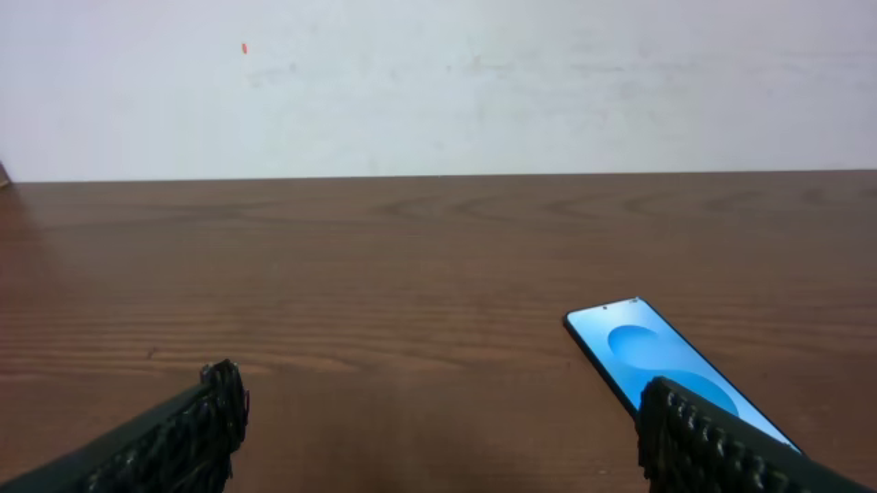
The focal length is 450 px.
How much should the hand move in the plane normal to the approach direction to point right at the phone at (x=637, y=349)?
Move 14 cm to the right and 14 cm down.
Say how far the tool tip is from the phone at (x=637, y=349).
That's about 27 cm.
